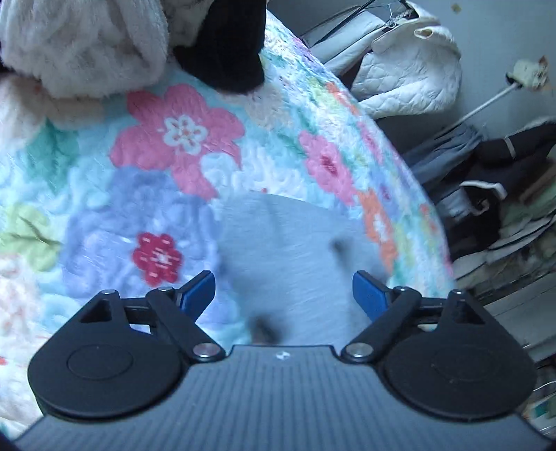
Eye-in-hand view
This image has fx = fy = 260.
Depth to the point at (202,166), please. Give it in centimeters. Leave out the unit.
26.8
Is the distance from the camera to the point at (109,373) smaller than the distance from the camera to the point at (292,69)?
Yep.
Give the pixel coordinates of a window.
Not in view.
